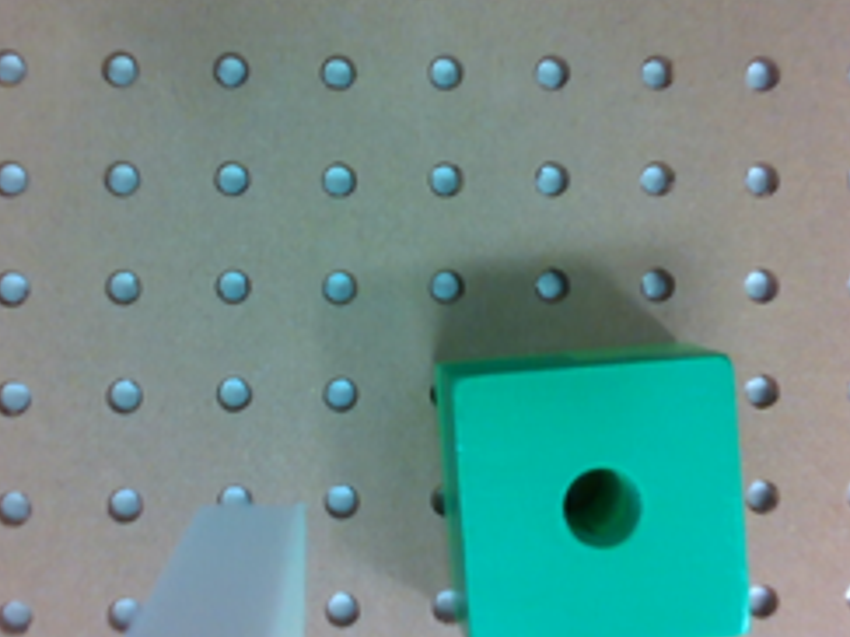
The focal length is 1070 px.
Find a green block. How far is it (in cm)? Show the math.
Location: (596, 516)
Opposite edges: (445, 514), (738, 488)
Size in the image = sqrt((738 - 445)^2 + (514 - 488)^2) = 294 px
Physical size ≈ 6.1 cm
Depth = focal length * physical size / size in the image = 1070 * 6.1 / 294 = 22.2 cm
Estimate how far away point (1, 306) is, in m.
0.243
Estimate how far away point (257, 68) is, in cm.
24.5
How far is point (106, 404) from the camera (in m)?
0.245
